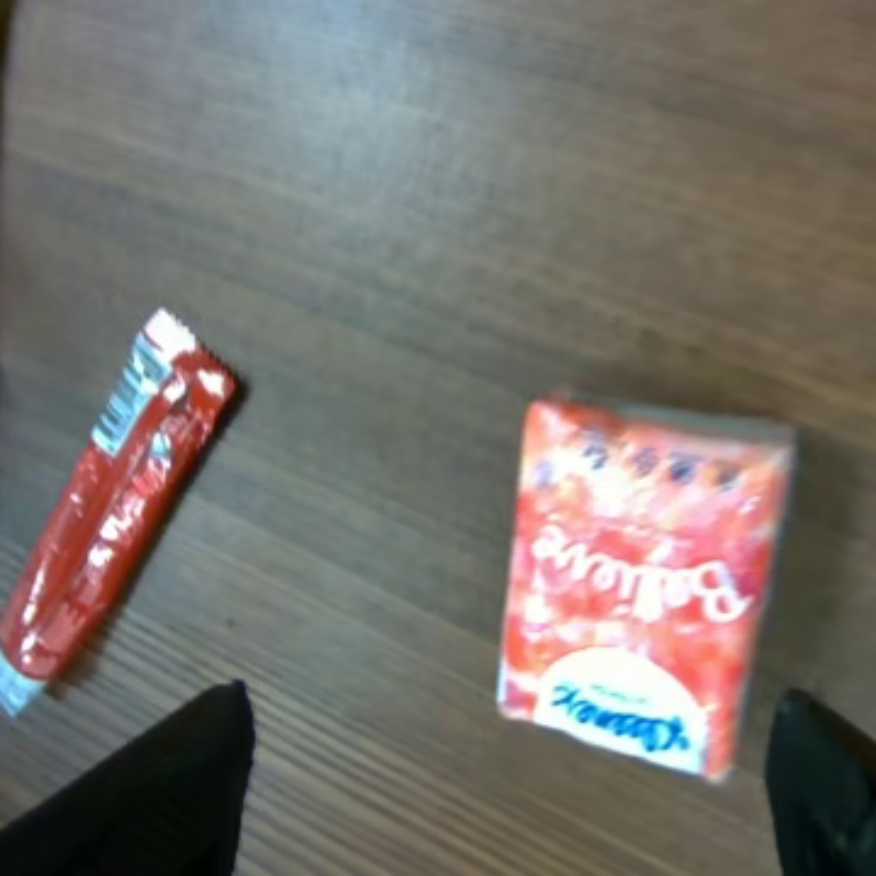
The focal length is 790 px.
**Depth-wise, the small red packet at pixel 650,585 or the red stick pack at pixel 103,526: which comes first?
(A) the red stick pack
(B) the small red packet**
(B)

